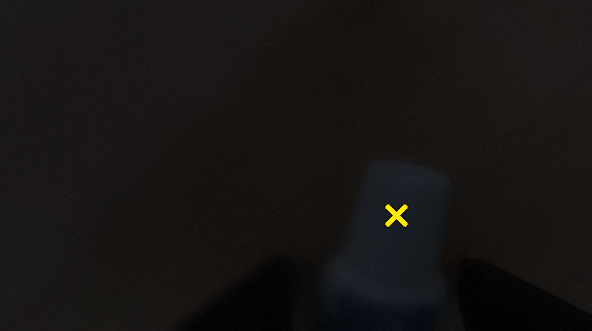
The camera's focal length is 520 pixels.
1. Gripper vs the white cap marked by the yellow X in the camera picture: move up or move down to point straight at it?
up
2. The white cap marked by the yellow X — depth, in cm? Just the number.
10.2
